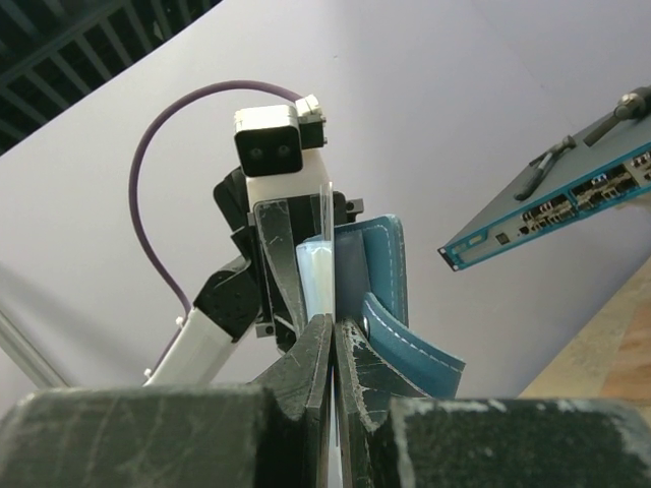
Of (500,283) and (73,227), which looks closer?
(73,227)

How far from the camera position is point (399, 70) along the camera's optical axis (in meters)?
0.84

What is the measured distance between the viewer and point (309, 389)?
0.08m

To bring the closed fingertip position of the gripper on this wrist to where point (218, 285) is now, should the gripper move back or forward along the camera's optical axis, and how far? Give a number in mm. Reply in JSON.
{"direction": "forward", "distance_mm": 249}

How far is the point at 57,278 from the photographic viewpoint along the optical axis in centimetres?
76.2

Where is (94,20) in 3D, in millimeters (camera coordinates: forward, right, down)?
(2349, -1209, -1168)

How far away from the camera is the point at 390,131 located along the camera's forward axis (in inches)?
32.85

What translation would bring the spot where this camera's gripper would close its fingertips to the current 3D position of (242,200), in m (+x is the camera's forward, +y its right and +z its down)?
(0.221, -0.071, -0.064)

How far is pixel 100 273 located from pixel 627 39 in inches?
37.02

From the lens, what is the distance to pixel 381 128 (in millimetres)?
833

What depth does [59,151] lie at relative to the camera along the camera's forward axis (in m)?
0.78

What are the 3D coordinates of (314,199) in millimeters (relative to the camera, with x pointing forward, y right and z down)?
(286, -7, -28)

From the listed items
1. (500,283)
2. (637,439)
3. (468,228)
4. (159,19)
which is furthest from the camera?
(159,19)

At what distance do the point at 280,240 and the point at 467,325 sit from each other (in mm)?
644

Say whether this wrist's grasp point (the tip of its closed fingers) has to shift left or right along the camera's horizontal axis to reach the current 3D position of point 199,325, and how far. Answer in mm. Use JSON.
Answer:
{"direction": "left", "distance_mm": 123}

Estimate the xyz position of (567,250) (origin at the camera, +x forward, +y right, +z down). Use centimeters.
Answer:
(85.3, 47.8, 1.3)

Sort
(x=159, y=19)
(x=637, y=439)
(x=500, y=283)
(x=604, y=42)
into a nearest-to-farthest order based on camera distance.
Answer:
(x=637, y=439) → (x=604, y=42) → (x=500, y=283) → (x=159, y=19)

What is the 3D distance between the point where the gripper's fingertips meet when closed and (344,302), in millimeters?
9

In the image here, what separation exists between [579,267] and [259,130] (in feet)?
2.63

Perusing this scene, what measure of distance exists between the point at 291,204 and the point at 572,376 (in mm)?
647

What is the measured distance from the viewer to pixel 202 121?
797 mm

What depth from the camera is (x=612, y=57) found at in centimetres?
70.6

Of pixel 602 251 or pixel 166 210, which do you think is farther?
pixel 602 251

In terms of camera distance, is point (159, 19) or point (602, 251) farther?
point (159, 19)

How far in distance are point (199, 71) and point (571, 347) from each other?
834 millimetres

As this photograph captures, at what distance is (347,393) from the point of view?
8.0 centimetres

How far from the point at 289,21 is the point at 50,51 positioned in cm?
211.8
